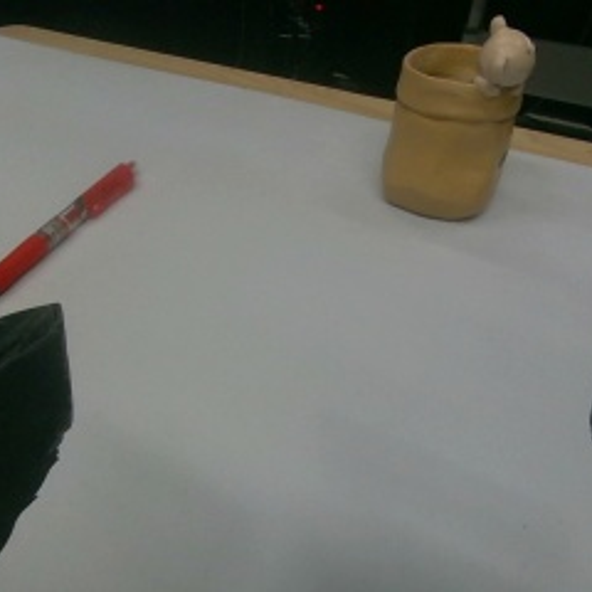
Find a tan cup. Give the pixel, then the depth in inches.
<447, 131>, 11 inches
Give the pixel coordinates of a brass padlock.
I don't see any brass padlock in this image.
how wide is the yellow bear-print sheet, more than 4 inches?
I can't spot any yellow bear-print sheet.
